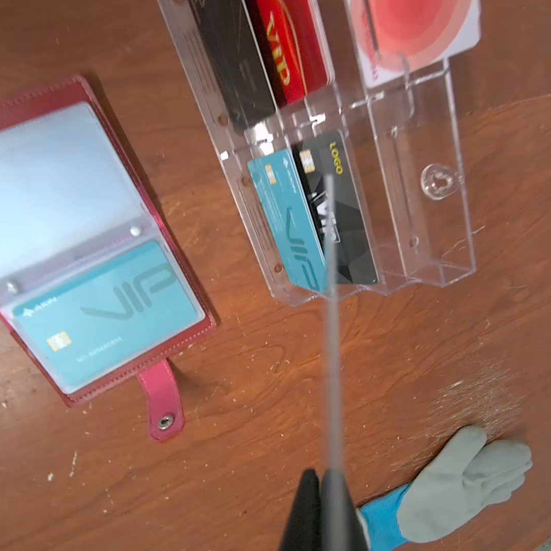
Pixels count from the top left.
<question>Which way should the gripper drift, left or right, to steer clear of the card holder at (16,182)?
(1) left (2) right</question>
<answer>(2) right</answer>
<question>In a left-to-right scan of the image, is the teal credit card at (91,325) met after or before the midpoint?
(1) before (2) after</question>
<answer>(1) before</answer>
